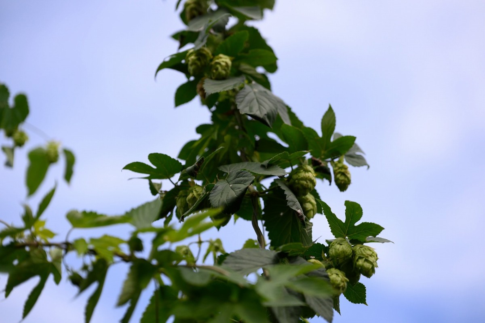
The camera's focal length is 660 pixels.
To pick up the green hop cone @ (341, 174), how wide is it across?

That'd be about 0.018 meters.

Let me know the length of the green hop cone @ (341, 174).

I'd guess 0.036 meters.

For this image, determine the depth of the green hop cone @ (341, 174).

0.748 meters.

